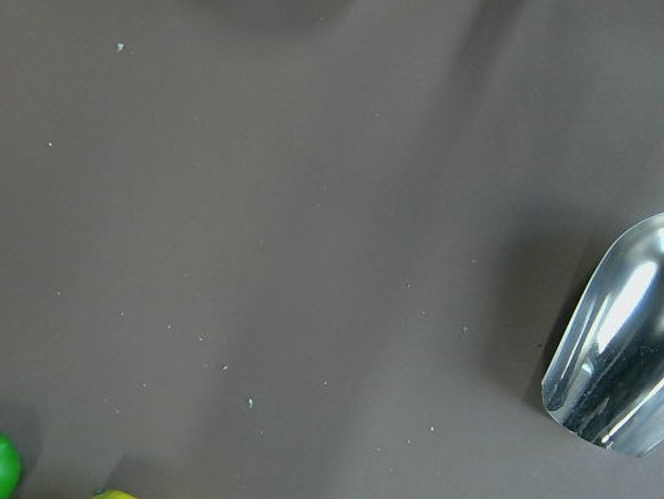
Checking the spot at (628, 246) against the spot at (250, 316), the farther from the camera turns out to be the spot at (250, 316).
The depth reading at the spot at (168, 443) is 394 mm.
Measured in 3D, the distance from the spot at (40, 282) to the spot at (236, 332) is 138 mm.
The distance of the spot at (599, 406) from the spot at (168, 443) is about 262 mm.
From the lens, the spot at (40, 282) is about 411 mm away.
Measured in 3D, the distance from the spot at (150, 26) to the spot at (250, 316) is 212 mm.
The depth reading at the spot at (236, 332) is 396 mm.
